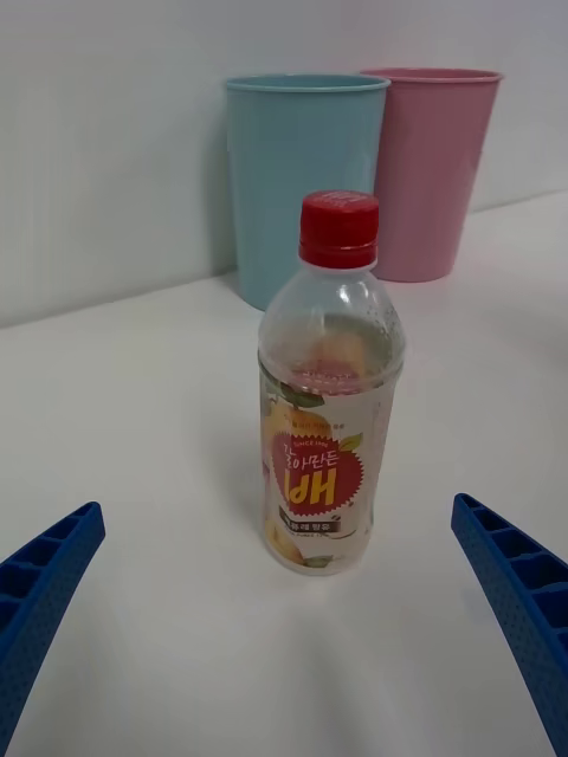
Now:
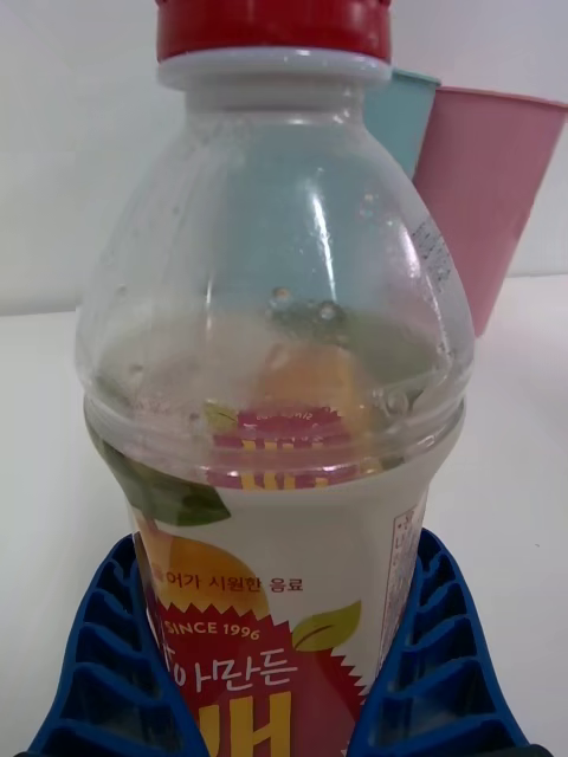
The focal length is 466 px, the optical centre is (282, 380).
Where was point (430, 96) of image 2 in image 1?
[383, 95]
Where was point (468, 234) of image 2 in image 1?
[430, 190]
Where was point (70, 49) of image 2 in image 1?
[98, 95]
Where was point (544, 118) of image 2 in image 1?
[479, 89]
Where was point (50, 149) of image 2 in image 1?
[93, 176]
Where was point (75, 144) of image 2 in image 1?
[110, 168]
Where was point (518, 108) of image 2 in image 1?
[457, 85]
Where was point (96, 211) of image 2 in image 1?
[132, 217]
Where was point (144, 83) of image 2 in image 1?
[156, 108]
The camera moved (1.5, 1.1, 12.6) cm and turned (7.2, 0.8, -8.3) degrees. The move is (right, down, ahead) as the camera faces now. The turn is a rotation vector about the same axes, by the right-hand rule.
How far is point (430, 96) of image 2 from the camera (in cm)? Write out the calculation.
Same point in image 1: (383, 95)
Lens distortion: small
Corrected for the turn = (383, 95) rotated by (-7.2, -0.8, 8.3) degrees = (404, 186)
Shift in y = 186 - 96 = 90 px
Pixels from centre = 186 - 380 = -194 px
Depth = (focal length × move down - pixels from centre × move ahead) / shift = (466 × 1.1 - (-194) × 12.6) / 90 = (512.6 - (-2444.4)) / 90 = 2957 / 90 = 32.9 cm
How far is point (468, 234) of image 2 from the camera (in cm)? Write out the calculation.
Same point in image 1: (430, 190)
Lens distortion: small
Corrected for the turn = (430, 190) rotated by (-7.2, -0.8, 8.3) degrees = (438, 277)
Shift in y = 277 - 234 = 43 px
Pixels from centre = 277 - 380 = -103 px
Depth = (focal length × move down - pixels from centre × move ahead) / shift = (466 × 1.1 - (-103) × 12.6) / 43 = (512.6 - (-1297.8)) / 43 = 1810.4 / 43 = 42.1 cm
